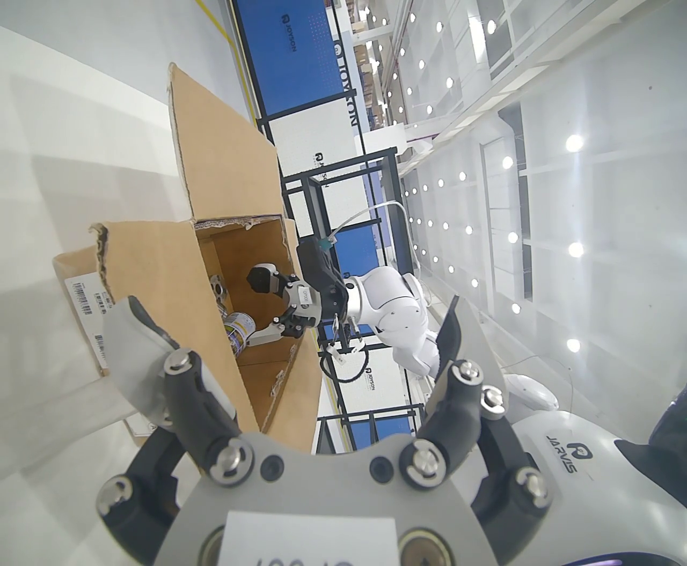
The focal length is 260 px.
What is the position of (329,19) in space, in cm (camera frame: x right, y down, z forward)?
(1.9, -285.2, 255.4)

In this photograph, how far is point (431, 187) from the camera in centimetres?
632.3

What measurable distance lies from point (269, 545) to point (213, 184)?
0.849ft

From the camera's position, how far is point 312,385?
0.471 metres

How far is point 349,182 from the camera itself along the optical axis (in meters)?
2.967

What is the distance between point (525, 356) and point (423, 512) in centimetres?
595.1

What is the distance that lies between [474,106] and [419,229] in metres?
3.069

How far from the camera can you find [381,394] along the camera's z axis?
10.740 feet

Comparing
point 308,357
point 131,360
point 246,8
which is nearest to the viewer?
point 131,360

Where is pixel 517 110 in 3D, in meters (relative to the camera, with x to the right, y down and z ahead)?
(3.128, -2.941, 4.003)

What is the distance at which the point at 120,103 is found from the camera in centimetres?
34.3

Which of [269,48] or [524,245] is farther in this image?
[524,245]

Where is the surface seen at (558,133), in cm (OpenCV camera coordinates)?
(339.8, -227.4, 352.1)

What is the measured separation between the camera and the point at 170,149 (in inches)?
17.22

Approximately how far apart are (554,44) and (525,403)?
484.4 cm

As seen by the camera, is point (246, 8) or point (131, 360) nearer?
point (131, 360)

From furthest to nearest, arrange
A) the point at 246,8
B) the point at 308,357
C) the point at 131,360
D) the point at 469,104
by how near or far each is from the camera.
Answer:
the point at 469,104
the point at 246,8
the point at 308,357
the point at 131,360

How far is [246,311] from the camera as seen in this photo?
0.553m

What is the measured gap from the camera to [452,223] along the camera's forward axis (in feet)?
19.434

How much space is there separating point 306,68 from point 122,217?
3310mm

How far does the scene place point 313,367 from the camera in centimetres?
50.6

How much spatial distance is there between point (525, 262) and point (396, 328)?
17.591 feet

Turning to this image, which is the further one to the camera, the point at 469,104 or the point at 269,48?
the point at 469,104
